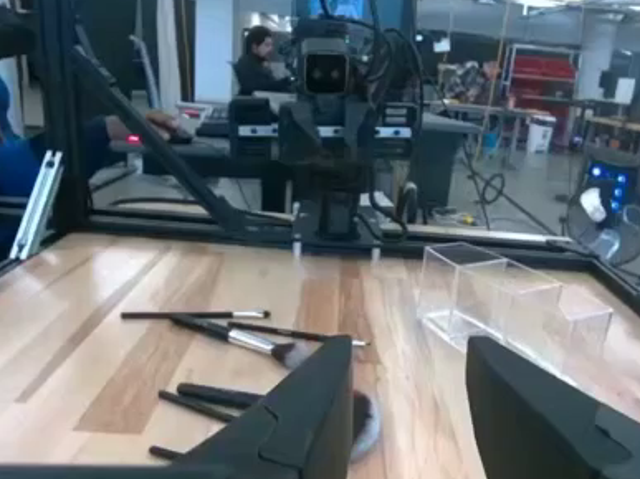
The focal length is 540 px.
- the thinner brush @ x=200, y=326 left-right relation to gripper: left
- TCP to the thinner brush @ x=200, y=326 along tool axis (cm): 34.5
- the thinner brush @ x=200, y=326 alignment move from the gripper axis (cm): left by 15.6 / down by 17.4
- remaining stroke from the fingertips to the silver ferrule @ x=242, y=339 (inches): 12.9
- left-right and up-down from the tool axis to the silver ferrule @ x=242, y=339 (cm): left by 11.5 / down by 17.9
